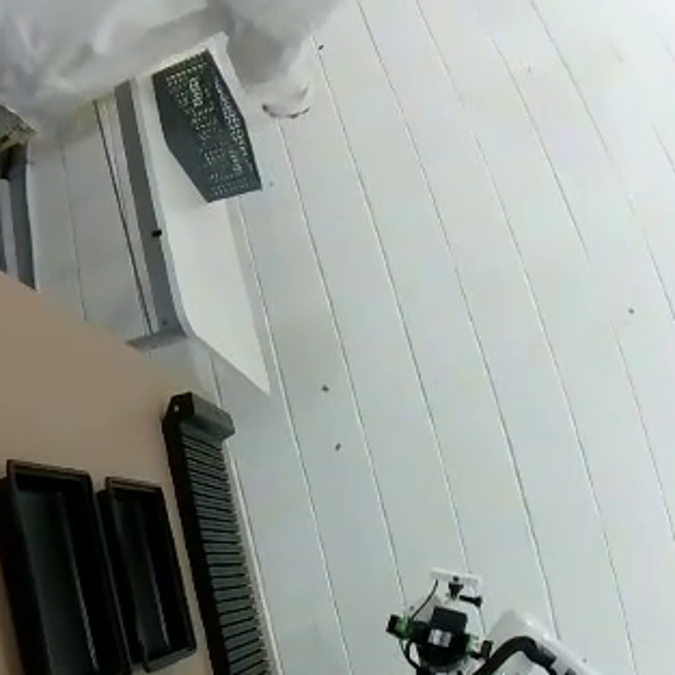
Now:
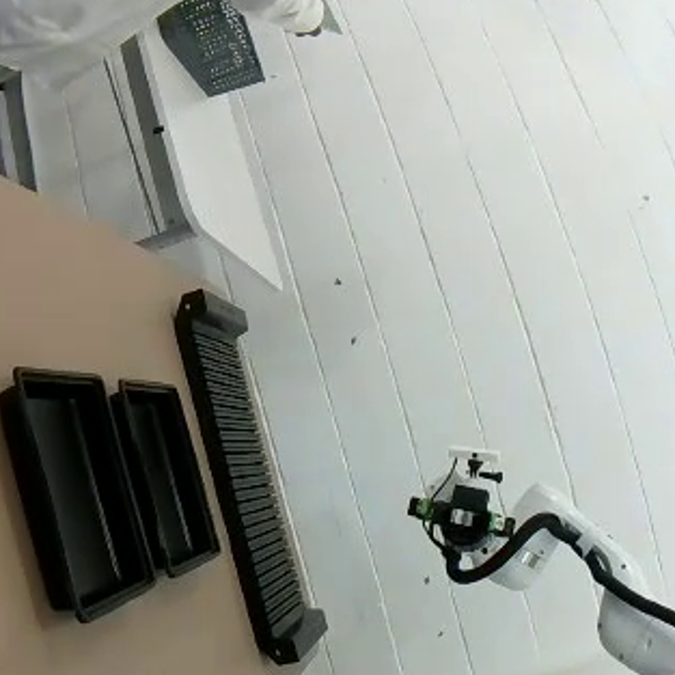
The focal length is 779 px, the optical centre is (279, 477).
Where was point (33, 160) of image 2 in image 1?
[33, 256]
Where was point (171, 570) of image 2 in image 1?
[148, 664]
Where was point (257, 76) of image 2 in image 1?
[255, 184]
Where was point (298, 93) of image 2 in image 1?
[294, 203]
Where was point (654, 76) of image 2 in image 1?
[641, 189]
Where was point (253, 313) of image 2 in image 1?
[240, 417]
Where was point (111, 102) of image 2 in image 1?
[112, 200]
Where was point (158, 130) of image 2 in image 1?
[156, 233]
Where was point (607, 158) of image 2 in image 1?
[592, 271]
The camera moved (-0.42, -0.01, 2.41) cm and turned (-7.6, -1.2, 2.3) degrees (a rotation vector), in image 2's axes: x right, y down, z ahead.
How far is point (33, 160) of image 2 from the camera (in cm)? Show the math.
Match in image 1: (33, 256)
Lens distortion: too large to triangulate
Depth by eye ≈ 232.5 cm
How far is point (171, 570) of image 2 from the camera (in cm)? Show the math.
Match in image 1: (148, 664)
Lens distortion: small
With the camera's turn undone = (148, 664) rotated by (7.6, 1.2, -2.3) degrees = (173, 562)
Parallax in y = 562 − 570 = -8 px, too small to triangulate
Depth by eye ≈ 70.9 cm
